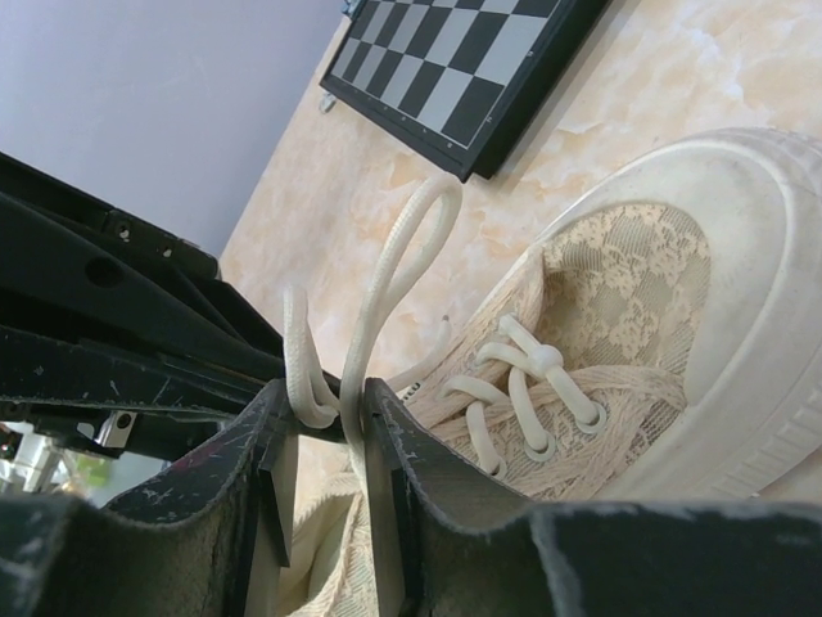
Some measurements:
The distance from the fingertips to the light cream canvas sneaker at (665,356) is 87 mm.
